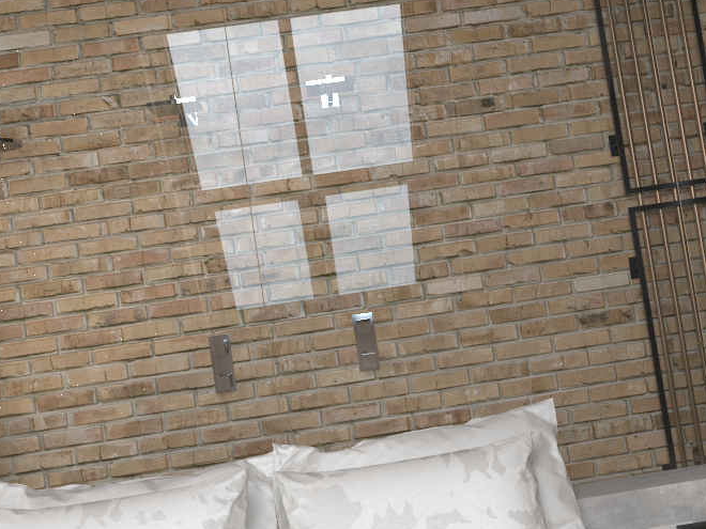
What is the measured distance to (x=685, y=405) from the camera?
3.07m

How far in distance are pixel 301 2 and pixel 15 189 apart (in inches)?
43.6

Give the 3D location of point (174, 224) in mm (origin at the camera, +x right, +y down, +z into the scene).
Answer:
(-575, -128, 3089)

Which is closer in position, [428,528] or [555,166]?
[428,528]

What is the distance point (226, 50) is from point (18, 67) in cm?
67

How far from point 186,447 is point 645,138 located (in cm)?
181

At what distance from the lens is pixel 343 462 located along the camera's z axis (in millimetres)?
2721

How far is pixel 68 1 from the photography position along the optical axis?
3.13 meters

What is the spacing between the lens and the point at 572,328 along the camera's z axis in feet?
10.1

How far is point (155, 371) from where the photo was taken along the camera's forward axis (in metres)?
3.06

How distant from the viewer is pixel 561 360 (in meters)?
3.08

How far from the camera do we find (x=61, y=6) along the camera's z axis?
313cm

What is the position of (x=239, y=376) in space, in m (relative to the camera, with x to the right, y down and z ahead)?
(-0.36, 0.36, 3.06)

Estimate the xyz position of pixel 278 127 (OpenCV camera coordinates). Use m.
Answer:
(-0.24, -0.45, 3.11)

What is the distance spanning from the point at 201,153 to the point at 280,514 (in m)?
1.18

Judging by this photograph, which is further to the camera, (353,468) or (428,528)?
(353,468)

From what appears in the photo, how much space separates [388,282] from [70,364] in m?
1.05

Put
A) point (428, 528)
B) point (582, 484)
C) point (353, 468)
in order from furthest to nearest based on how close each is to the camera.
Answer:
point (582, 484) > point (353, 468) > point (428, 528)

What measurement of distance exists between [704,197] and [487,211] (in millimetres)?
1477

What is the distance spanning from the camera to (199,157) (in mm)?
3103

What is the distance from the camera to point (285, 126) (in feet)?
10.2

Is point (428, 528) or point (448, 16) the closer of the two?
point (428, 528)

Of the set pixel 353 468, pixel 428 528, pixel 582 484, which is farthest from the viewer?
pixel 582 484
